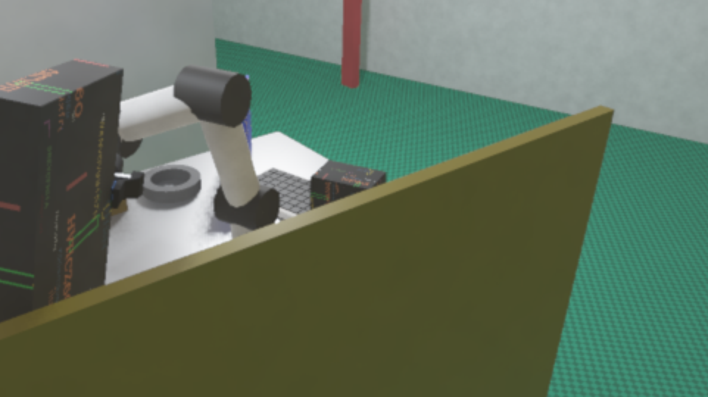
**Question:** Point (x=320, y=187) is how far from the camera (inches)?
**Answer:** Point (x=320, y=187) sits about 39.5 inches away.

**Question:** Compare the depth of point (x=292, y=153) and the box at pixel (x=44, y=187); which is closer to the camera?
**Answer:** Looks like the box at pixel (x=44, y=187).

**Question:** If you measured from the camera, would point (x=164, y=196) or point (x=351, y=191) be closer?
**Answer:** I'd say point (x=351, y=191).

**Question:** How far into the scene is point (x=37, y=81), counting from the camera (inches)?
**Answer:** Point (x=37, y=81) sits about 22.3 inches away.

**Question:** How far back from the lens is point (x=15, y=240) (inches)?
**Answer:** 21.3 inches from the camera.

